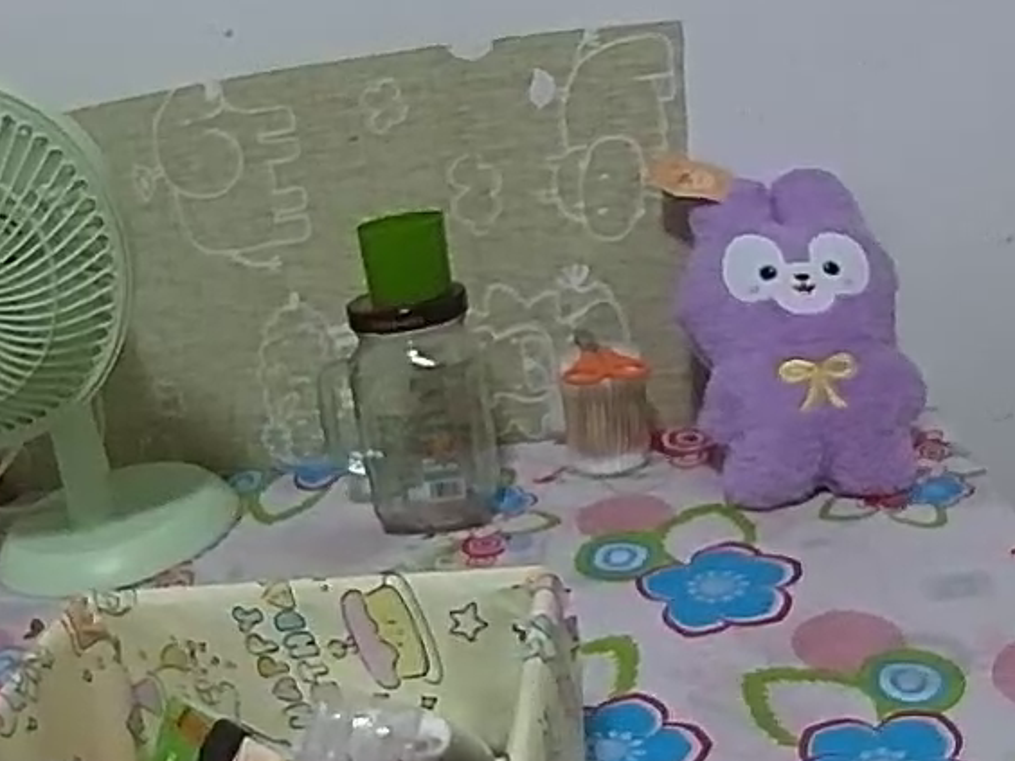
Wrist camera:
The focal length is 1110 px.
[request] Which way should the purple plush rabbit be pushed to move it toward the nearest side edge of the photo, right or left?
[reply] right
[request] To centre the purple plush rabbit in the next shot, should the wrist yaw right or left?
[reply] right
